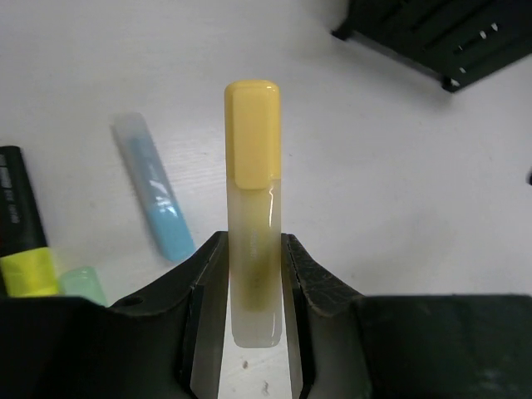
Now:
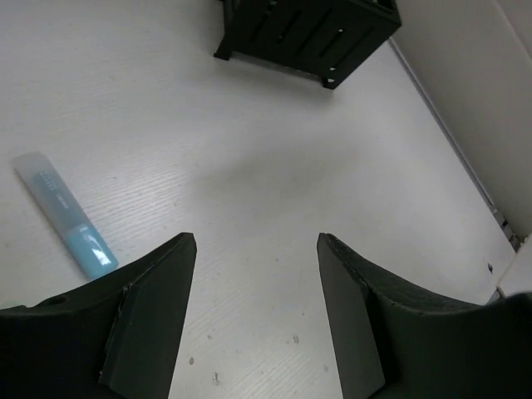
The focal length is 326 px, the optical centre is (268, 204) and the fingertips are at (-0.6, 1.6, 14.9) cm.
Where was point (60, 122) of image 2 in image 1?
[162, 84]
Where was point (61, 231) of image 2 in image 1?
[145, 201]
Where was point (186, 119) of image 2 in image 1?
[289, 100]
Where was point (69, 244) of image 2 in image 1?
[150, 217]
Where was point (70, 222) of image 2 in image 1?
[156, 195]
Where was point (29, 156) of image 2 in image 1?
[129, 117]
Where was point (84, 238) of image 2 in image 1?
[166, 214]
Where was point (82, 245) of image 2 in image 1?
[163, 221]
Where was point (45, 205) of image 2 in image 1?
[135, 172]
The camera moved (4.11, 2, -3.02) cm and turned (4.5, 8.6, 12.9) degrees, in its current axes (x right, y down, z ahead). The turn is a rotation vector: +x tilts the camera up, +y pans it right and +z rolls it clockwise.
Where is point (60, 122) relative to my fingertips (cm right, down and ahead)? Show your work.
Same point in image 1: (162, 84)
Lens distortion: small, but there's too little parallax to triangulate reliably
Depth ≈ 29.1 cm
Right of the camera ≈ -18.8 cm
Down from the camera ≈ -7.4 cm
Offset = (right, down, depth) − fingertips = (-18.8, -7.4, 29.1) − (-0.6, 1.6, 14.9) = (-18.2, -9.0, 14.2) cm
Between the fingers? no
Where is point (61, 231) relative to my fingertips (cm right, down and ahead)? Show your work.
Same point in image 1: (145, 201)
Lens distortion: small
With the camera's turn undone = (145, 201) rotated by (-4.5, -8.6, -12.9) degrees = (90, 263)
Disparity in y = 263 − 231 = 32 px
Pixels from centre = 263 − 204 = 59 px
Depth = (focal length × move down − pixels from centre × move ahead) / disparity = (326 × 2 − 59 × (-3.02)) / 32 = (652 − (-178.18)) / 32 = 830.18 / 32 = 25.9 cm
Right of the camera ≈ -16.7 cm
Down from the camera ≈ 2.2 cm
Offset = (right, down, depth) − fingertips = (-16.7, 2.2, 25.9) − (-0.6, 1.6, 14.9) = (-16.1, 0.6, 11.0) cm
Between the fingers? no
